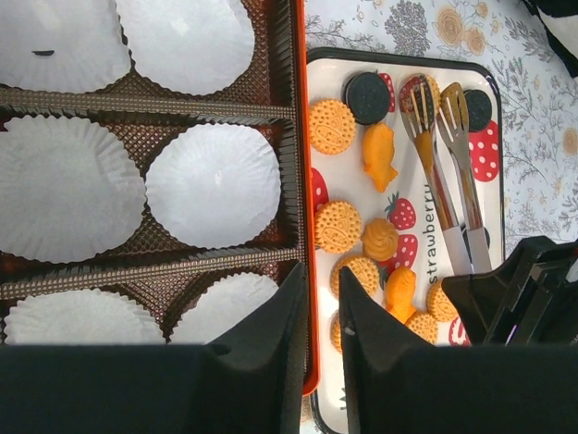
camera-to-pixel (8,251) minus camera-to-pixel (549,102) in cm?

-22.5 centimeters.

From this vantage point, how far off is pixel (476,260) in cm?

34.8 centimeters.

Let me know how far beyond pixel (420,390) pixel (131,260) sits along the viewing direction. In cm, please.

24.0 centimeters.

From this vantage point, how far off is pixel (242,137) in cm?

31.1 centimeters.

